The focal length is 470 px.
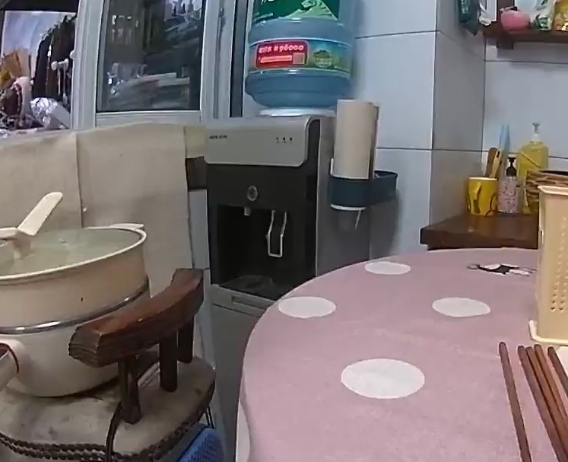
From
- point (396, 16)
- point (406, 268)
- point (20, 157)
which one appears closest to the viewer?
point (406, 268)

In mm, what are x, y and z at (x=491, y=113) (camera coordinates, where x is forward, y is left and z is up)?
(1313, -620, 380)

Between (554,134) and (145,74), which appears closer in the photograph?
(145,74)

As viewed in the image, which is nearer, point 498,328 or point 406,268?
point 498,328

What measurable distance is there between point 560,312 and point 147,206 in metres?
0.896

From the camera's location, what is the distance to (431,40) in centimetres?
101.9

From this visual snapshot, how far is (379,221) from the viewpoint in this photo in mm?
1179

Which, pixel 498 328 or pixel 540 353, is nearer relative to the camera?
pixel 540 353

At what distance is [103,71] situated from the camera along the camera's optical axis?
979mm

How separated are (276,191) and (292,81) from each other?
0.822ft

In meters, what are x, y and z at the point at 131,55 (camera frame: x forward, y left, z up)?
(1.062, 0.396, 0.431)

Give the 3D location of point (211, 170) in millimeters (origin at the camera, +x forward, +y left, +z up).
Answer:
(1130, 180, 149)

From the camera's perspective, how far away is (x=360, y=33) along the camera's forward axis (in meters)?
1.136

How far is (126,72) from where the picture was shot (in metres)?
1.054

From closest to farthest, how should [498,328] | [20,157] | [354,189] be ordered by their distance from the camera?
[498,328], [20,157], [354,189]

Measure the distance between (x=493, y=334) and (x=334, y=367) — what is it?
0.174 m

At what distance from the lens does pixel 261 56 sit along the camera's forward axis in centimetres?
103.2

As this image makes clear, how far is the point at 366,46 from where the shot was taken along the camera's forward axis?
3.707ft

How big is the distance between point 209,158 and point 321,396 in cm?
85.8

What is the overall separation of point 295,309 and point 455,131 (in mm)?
841

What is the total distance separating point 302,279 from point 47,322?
24.19 inches

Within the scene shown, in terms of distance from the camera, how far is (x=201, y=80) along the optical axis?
117.5 cm

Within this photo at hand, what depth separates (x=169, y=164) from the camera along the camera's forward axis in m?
1.099
